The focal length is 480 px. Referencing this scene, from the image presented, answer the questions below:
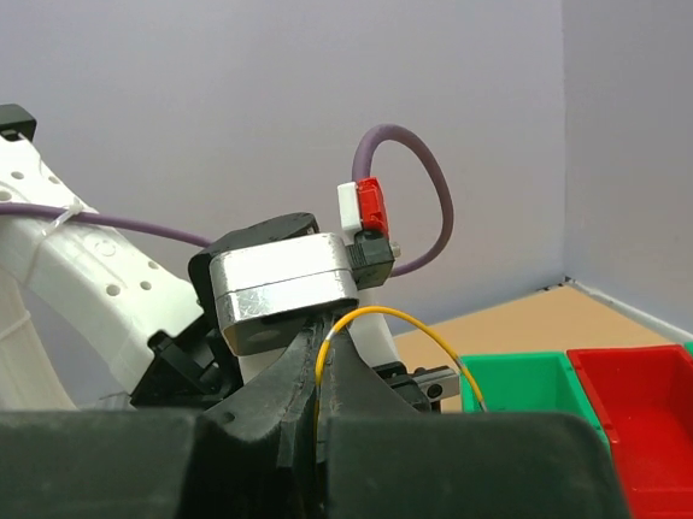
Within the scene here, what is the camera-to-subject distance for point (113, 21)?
572mm

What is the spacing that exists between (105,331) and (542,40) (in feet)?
2.425

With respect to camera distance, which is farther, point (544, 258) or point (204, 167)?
point (544, 258)

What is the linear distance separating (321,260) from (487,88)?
2.186 feet

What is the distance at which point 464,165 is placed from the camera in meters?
0.763

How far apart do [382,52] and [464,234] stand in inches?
12.50

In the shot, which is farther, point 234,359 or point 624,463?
point 624,463

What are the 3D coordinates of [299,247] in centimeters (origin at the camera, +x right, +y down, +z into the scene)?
(-1.6, -0.4, 16.7)

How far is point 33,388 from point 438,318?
2.038ft

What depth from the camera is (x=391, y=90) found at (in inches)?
27.35

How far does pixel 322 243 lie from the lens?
167 mm

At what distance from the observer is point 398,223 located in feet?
2.503

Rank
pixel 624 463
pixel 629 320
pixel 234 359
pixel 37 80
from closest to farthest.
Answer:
pixel 234 359 < pixel 624 463 < pixel 37 80 < pixel 629 320

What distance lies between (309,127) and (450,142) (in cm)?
22.4

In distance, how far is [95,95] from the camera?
0.593 meters

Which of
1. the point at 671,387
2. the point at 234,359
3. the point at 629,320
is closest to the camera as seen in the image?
the point at 234,359

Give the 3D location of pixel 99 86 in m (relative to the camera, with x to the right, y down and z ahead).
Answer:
(-0.309, -0.217, 0.590)

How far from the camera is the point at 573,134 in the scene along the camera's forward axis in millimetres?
779

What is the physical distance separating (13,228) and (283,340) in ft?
0.694

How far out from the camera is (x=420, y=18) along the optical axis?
0.674 metres

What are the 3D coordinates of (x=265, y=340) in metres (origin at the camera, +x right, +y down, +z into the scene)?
(-0.030, 0.030, 0.174)

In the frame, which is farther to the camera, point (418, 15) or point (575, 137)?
point (575, 137)

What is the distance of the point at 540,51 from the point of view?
738 millimetres
